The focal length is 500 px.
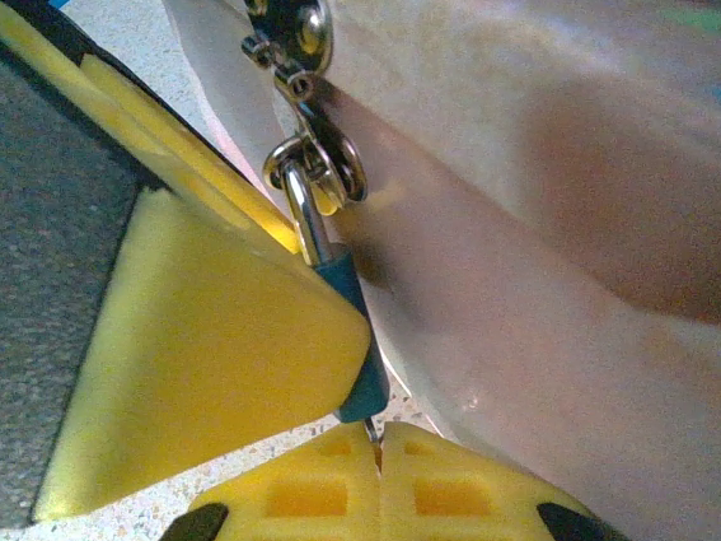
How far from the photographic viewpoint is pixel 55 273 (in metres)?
0.04

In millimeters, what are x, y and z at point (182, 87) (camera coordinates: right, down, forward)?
(-115, -119, 323)

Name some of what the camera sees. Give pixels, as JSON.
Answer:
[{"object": "key", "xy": [371, 432]}]

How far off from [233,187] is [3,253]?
0.165ft

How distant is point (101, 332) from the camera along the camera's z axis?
0.04m

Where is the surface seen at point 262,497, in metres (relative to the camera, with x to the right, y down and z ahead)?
(-0.013, 0.030, 0.067)

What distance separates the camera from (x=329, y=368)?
0.07 meters

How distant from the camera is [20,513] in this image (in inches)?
1.89

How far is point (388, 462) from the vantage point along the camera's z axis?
74mm

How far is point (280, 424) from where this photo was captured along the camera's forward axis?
0.06 metres

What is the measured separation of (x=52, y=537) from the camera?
0.19 metres

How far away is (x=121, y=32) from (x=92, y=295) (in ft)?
1.45

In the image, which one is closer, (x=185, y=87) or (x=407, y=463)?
(x=407, y=463)

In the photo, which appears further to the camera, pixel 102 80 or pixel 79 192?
pixel 102 80

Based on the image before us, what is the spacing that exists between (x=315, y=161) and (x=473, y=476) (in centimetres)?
5.1

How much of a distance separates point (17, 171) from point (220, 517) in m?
0.04

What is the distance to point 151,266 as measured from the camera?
0.145 feet

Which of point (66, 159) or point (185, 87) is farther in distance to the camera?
point (185, 87)
